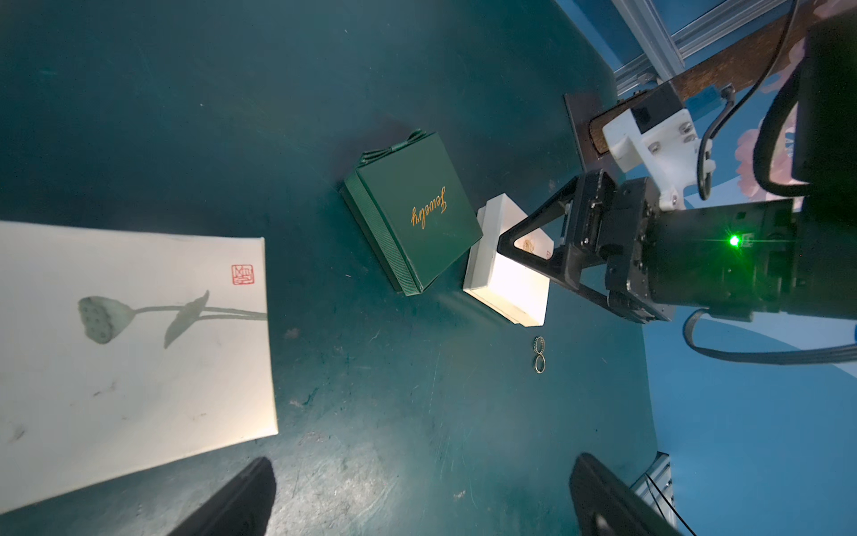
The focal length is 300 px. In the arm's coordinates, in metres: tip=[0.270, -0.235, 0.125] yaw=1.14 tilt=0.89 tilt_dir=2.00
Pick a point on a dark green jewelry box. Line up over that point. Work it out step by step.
Dark green jewelry box: pixel (403, 192)
Spot straight below the gripper: (306, 399)
Error right in the picture ≈ 0.042 m
Error up in the picture ≈ 0.122 m
Picture right, in the arm's axes = (cos(yaw), sin(yaw)) = (cos(1.14), sin(1.14)) = (0.418, 0.909)
Picture up, in the arm's axes = (-sin(yaw), cos(yaw)) = (-0.909, 0.418)
Move = error right · picture right + error up · picture up = 0.042 · (0.418, 0.909) + 0.122 · (-0.909, 0.418) = (-0.093, 0.089) m
Target = tip + move = (0.270, -0.235) + (-0.093, 0.089) = (0.177, -0.146) m
Distance to move = √((-0.093)² + 0.089²) = 0.129 m
Lined up before the move (within 0.02 m)? 0.129 ≥ 0.02, so no
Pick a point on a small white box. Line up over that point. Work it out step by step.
Small white box: pixel (501, 282)
Spot straight below the gripper: (306, 399)
Error right in the picture ≈ 0.141 m
Error up in the picture ≈ 0.076 m
Picture right, in the arm's axes = (cos(yaw), sin(yaw)) = (cos(1.14), sin(1.14)) = (0.418, 0.909)
Picture up, in the arm's axes = (-sin(yaw), cos(yaw)) = (-0.909, 0.418)
Move = error right · picture right + error up · picture up = 0.141 · (0.418, 0.909) + 0.076 · (-0.909, 0.418) = (-0.010, 0.160) m
Target = tip + move = (0.270, -0.235) + (-0.010, 0.160) = (0.260, -0.075) m
Distance to move = √((-0.010)² + 0.160²) = 0.160 m
Lined up before the move (within 0.02 m)? 0.160 ≥ 0.02, so no
